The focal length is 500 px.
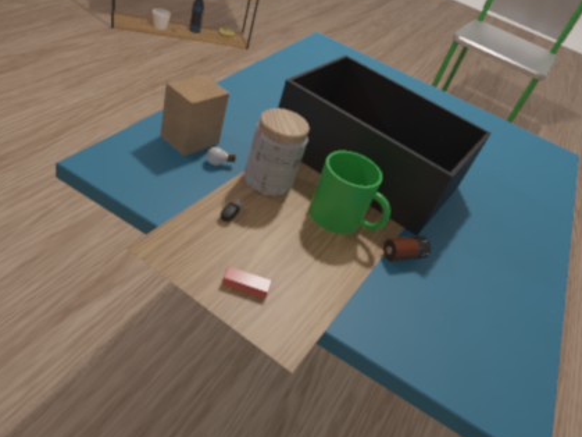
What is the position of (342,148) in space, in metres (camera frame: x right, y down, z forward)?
(0.081, -0.112, 0.796)

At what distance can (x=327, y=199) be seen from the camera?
715 millimetres

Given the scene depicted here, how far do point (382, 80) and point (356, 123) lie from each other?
200 mm

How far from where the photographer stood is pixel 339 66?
3.061ft

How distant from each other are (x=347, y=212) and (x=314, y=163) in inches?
6.14

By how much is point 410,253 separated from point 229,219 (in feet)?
0.85

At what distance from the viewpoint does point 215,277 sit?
2.033ft

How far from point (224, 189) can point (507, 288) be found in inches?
17.55

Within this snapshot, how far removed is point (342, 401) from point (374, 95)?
76.8 centimetres

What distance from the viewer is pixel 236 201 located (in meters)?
0.72

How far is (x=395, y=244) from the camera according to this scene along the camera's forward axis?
2.325 ft

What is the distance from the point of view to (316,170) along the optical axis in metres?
0.84

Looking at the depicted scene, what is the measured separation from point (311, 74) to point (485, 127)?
0.51 metres

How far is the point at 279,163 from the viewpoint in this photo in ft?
2.36

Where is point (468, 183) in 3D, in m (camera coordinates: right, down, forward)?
(0.335, -0.068, 0.953)

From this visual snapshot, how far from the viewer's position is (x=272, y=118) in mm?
714

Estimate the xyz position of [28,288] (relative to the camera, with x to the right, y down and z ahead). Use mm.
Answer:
(-667, 177, 1267)

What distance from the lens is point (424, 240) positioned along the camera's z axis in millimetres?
732
